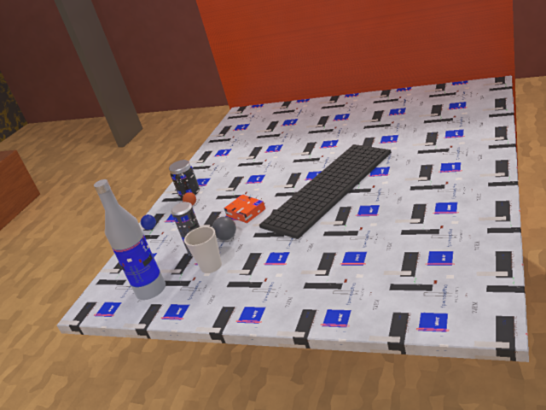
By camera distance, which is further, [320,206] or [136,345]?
[136,345]

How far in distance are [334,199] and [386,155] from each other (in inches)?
9.70

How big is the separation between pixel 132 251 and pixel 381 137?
846mm

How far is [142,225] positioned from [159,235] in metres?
0.061

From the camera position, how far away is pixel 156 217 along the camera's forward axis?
1.664 meters

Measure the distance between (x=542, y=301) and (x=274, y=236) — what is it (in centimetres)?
116.2

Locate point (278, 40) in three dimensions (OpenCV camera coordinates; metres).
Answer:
(0.020, -0.583, 2.036)

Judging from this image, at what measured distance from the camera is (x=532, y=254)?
2246 mm

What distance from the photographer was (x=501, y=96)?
5.763 ft

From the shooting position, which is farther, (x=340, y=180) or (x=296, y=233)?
(x=340, y=180)

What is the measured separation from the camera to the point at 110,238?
1.258 m

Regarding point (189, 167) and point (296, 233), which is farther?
point (189, 167)

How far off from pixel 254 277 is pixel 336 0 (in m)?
1.053

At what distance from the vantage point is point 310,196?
1517mm

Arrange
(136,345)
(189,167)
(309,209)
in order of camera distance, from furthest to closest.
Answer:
(136,345) > (189,167) > (309,209)

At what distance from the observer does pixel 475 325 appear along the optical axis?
103.4cm

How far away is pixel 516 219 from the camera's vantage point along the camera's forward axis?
1.254 meters

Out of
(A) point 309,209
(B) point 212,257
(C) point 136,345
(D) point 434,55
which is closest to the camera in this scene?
(B) point 212,257

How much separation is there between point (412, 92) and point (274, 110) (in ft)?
1.643

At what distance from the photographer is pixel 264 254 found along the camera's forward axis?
1.379 metres

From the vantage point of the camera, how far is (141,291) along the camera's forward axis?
4.367 ft

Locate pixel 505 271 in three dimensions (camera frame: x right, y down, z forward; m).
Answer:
(0.458, 0.130, 1.129)

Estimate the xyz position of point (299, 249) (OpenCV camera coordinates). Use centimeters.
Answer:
(6.4, 10.6, 135.8)
